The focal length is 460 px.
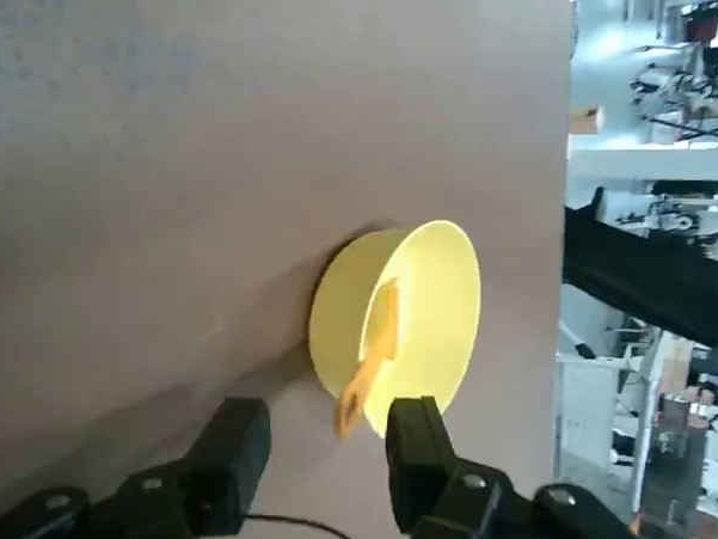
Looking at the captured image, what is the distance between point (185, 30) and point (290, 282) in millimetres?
112

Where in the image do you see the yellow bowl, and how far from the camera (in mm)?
(441,299), 292 mm

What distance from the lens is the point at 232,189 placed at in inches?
7.49

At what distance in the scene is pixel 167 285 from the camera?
0.571 ft

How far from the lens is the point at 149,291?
0.554ft

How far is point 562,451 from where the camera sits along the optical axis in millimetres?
2564

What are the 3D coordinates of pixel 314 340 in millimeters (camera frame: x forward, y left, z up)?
(229, 22, -35)

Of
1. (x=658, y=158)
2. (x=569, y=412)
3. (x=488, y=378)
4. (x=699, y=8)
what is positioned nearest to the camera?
(x=488, y=378)

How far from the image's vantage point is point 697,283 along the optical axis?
2.163 feet

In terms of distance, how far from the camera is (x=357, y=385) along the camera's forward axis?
0.182 metres

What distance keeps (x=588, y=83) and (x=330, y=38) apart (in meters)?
3.277

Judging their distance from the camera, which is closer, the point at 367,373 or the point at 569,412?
the point at 367,373

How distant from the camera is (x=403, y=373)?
0.287 m

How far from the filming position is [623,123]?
3.792 meters

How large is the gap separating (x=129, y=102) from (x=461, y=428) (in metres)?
0.363

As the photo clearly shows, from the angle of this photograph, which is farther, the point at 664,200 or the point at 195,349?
the point at 664,200

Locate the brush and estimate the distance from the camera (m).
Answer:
(370, 360), 0.203 m

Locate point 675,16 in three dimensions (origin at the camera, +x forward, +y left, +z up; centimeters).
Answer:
(459.1, -317.6, 254.2)

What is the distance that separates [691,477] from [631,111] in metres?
3.069
